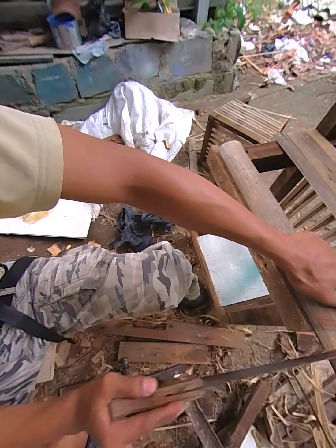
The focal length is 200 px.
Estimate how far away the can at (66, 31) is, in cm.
106.8
